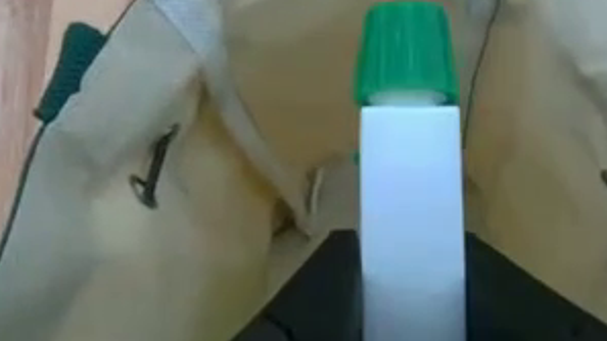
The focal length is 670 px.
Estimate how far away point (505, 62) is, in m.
0.174
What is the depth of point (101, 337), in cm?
14.1
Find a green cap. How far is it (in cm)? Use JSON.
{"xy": [405, 54], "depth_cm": 9.6}
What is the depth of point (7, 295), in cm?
12.4
